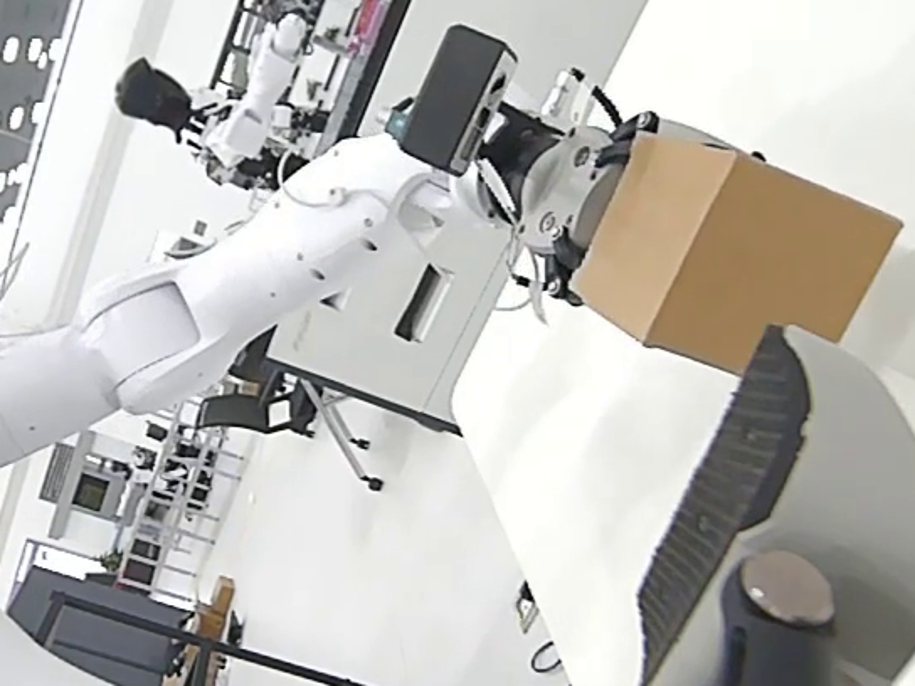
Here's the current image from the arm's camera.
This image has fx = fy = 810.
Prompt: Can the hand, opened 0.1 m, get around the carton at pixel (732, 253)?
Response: yes

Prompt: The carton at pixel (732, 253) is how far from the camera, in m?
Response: Approximately 0.311 m.

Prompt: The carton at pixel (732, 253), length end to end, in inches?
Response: Looks like 4.5 in.

